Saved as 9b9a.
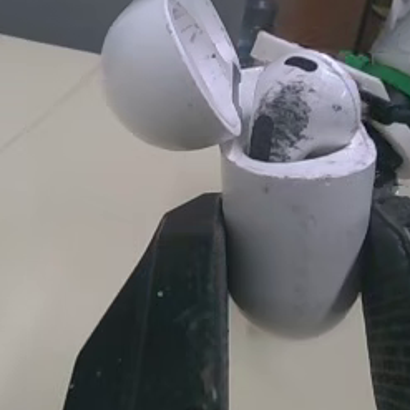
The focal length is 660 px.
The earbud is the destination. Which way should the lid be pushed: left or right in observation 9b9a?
right
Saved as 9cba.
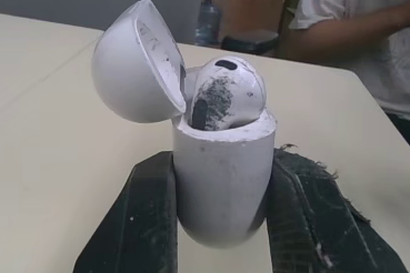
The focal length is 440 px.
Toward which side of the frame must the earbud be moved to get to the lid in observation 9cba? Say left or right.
left
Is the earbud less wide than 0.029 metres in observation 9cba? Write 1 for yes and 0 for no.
1
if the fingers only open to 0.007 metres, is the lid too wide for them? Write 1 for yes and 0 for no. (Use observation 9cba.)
1
